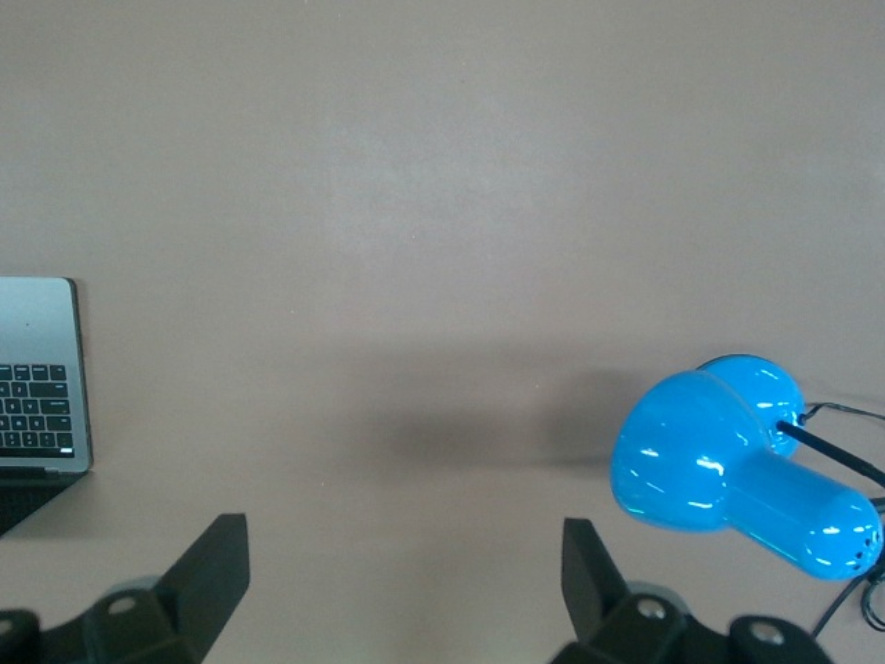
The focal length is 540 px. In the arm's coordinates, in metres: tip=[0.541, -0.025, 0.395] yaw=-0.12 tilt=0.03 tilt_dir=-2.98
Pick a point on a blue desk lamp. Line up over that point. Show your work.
Blue desk lamp: pixel (734, 465)
Where the gripper would land: (441, 344)
Error right in the picture ≈ 0.183 m
Error up in the picture ≈ -0.040 m
Picture right, in the arm's axes = (cos(yaw), sin(yaw)) = (cos(-0.12), sin(-0.12)) = (0.993, -0.120)
Picture up, in the arm's axes = (-sin(yaw), cos(yaw)) = (0.120, 0.993)
Move = error right × picture right + error up × picture up = 0.183 × (0.993, -0.120) + (-0.040) × (0.120, 0.993) = (0.177, -0.062) m
Target = tip + move = (0.541, -0.025) + (0.177, -0.062) = (0.718, -0.087) m
Distance to move = √(0.177² + (-0.062)²) = 0.188 m
Lined up already (within 0.02 m)? 0.188 ≥ 0.02, so no
